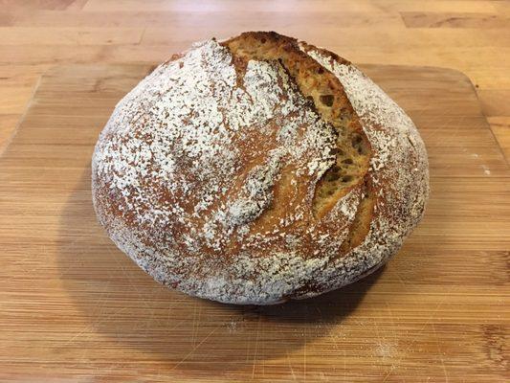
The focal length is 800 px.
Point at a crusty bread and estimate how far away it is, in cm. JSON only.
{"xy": [258, 170], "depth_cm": 50.3}
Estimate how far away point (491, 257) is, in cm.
59.1
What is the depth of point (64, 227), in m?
0.613
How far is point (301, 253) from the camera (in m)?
0.503
